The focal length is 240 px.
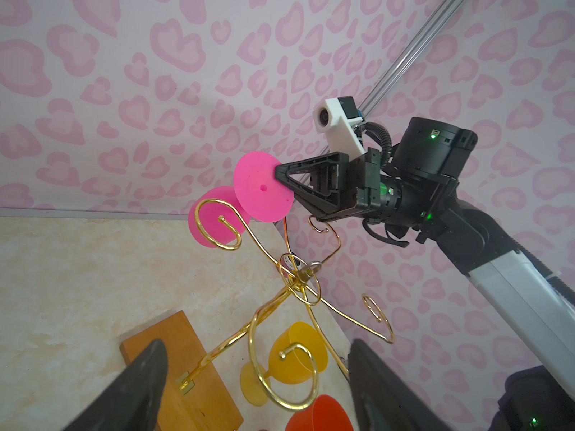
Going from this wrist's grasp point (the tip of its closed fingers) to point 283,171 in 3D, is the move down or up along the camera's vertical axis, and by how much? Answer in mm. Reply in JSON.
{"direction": "up", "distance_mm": 98}

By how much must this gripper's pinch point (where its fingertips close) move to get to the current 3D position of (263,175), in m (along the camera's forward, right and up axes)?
(0.172, -0.014, 0.093)

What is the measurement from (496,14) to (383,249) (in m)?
0.627

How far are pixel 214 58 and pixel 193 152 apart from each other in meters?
0.202

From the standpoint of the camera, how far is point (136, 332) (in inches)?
15.56

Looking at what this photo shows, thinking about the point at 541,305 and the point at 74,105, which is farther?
the point at 74,105

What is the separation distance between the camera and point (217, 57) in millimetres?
456

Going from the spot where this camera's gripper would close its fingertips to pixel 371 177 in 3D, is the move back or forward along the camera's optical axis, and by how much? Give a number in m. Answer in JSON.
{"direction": "forward", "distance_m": 0.176}

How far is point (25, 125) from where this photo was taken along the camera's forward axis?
0.333 metres

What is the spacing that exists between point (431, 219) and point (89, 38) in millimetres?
526

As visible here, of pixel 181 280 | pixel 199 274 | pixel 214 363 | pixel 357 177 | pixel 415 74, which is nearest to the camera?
pixel 357 177

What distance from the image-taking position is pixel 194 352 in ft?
1.382

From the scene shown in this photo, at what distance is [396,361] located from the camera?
0.782 metres

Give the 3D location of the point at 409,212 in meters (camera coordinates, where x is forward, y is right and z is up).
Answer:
(0.325, 0.149, 0.003)

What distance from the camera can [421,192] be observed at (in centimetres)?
32.8

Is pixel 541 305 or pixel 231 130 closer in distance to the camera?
pixel 541 305

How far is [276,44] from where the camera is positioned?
0.517 metres

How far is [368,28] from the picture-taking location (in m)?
0.636

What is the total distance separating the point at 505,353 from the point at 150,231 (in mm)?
905

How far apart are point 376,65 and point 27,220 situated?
92.1 centimetres

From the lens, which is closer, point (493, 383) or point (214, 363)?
point (214, 363)

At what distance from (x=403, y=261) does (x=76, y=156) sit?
0.871 metres

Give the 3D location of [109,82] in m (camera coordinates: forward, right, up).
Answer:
(0.370, -0.301, 0.211)

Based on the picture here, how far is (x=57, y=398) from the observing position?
281mm

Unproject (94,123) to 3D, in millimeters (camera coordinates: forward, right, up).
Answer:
(394, -351, 156)

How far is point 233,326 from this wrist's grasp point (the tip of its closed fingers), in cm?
49.8

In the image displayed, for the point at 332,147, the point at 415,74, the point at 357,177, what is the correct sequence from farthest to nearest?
the point at 415,74, the point at 332,147, the point at 357,177
